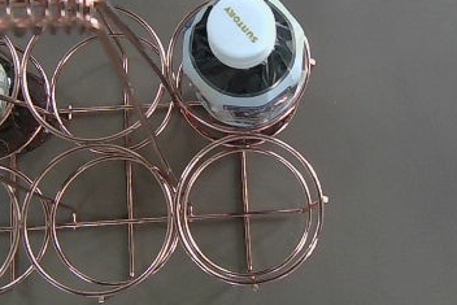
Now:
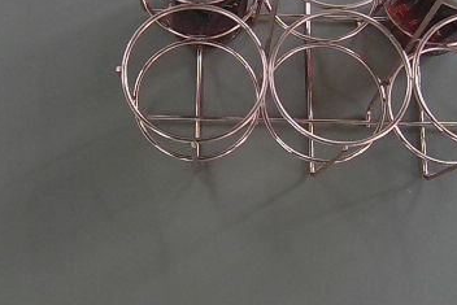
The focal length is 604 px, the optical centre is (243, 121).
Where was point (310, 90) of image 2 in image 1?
[131, 189]
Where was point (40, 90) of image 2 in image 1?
out of view
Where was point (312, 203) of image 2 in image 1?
out of view
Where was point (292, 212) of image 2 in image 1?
out of view
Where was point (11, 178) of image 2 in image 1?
out of view
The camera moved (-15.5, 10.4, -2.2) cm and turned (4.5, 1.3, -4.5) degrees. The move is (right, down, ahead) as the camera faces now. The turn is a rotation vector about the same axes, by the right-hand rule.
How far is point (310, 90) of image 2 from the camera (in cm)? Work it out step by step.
In image 1: (131, 189)
Lens distortion: small
Without the rotation = (131, 189) rotated by (-4.5, -1.3, 4.5) degrees = (108, 228)
Shift in x = 108 - 310 = -202 px
Pixels from centre = 108 - 243 = -135 px
Depth = (focal length * move right - pixels from centre * move ahead) / shift = (604 * (-15.5) - (-135) * (-2.2)) / (-202) = (-9362 - 297) / (-202) = -9659 / (-202) = 47.8 cm
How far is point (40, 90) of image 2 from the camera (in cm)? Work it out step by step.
In image 1: out of view, so can't triangulate
Depth ≈ 46.9 cm
